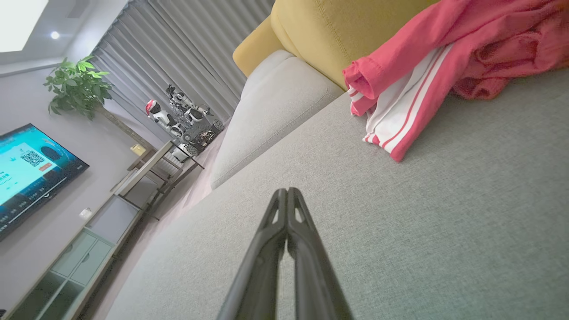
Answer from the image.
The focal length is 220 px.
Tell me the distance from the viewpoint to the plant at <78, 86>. Around 2.7 m
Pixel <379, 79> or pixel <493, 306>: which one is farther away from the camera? Pixel <379, 79>
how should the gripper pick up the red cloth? pinch a raised fold and lift gently
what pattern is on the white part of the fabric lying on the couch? red stripes
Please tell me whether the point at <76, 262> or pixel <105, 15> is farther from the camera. Pixel <105, 15>
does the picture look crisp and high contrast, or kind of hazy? kind of hazy
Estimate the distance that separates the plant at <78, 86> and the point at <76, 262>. Around 2.2 m
